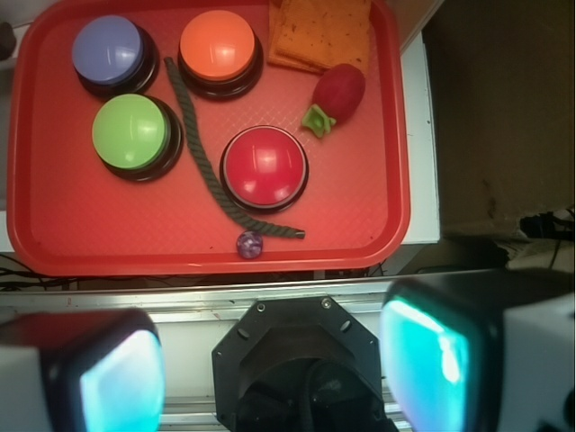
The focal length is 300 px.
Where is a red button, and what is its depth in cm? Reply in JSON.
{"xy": [264, 166], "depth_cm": 26.7}
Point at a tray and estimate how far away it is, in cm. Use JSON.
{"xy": [108, 244], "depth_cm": 29.1}
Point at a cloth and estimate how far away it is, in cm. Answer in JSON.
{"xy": [320, 31], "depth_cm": 29.7}
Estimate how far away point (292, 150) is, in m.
0.271
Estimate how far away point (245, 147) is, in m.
0.269
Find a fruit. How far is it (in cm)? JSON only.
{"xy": [340, 93], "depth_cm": 26.9}
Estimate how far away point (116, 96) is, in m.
0.287
